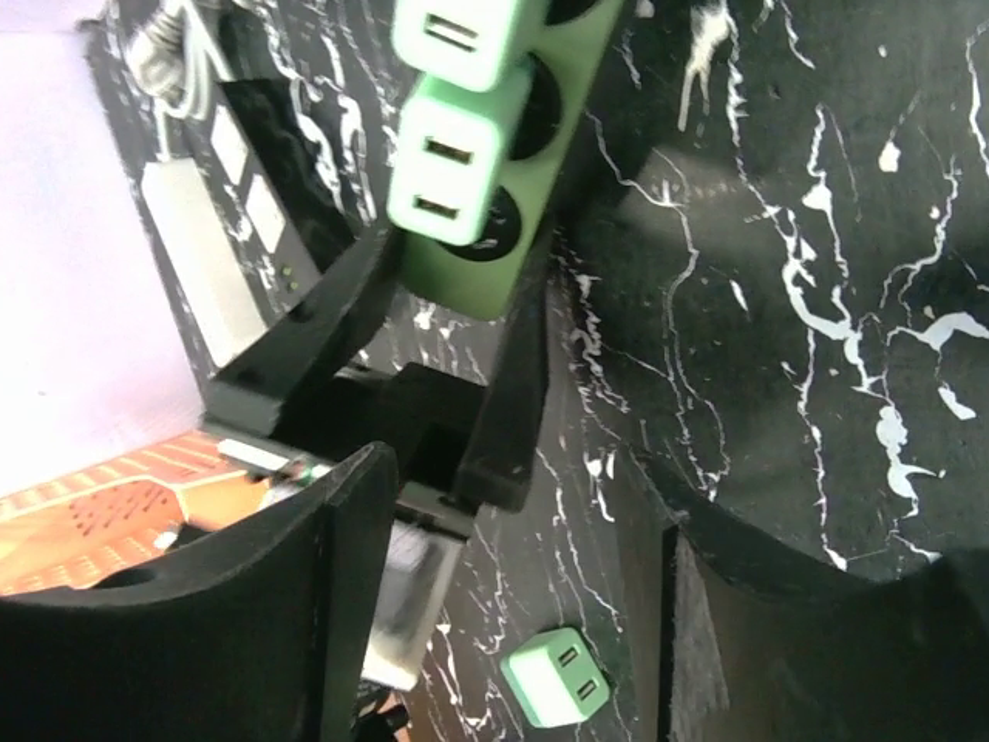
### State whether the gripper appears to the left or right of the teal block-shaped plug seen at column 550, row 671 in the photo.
Left

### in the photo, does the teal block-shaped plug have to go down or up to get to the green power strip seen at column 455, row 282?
Up

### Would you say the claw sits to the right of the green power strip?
Yes

